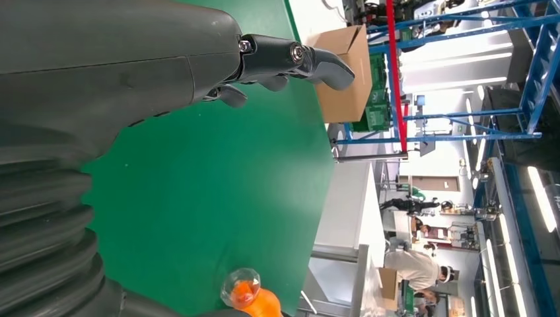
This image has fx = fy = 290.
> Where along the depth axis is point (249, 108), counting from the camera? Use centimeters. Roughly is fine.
52
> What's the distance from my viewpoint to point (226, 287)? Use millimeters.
454
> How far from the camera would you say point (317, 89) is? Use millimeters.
815
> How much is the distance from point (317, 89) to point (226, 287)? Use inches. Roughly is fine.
23
